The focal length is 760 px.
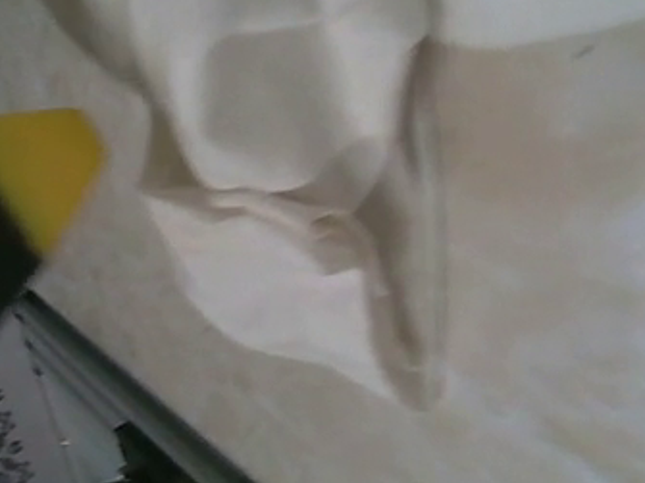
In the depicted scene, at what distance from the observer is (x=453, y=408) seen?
218mm

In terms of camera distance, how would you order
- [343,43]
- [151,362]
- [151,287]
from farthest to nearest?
[151,362], [151,287], [343,43]

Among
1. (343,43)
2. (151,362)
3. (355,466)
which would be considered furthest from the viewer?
(151,362)

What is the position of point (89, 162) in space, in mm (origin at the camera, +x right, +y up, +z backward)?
(-56, 19, -180)

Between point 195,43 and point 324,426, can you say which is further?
point 324,426

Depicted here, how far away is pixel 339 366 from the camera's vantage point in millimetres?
226

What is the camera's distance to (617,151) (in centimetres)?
14.8

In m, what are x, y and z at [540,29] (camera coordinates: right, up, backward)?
(0.042, 0.041, -0.150)

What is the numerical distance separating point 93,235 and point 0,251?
0.26 m

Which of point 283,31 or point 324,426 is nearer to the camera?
point 283,31

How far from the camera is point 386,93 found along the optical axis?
17.3 centimetres

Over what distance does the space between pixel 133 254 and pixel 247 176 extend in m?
0.22

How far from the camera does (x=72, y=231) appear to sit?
44.4 cm

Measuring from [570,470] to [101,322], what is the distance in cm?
33.7

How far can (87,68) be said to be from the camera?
0.34m

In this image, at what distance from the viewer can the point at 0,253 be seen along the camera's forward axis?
6.23 inches

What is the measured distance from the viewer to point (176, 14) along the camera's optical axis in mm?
142

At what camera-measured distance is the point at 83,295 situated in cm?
47.1

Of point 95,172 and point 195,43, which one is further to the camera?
point 95,172

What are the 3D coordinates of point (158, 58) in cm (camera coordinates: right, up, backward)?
(-3.4, 3.7, -15.4)

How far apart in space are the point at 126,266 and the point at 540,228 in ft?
0.88

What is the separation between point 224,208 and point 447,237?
0.06 meters

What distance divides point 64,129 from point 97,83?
166 mm
